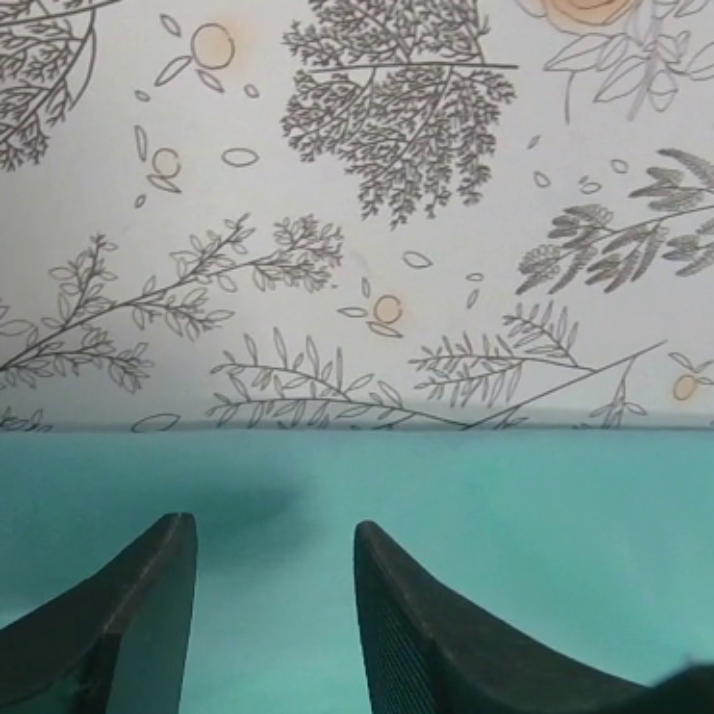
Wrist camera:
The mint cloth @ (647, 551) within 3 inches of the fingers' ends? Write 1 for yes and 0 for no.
0
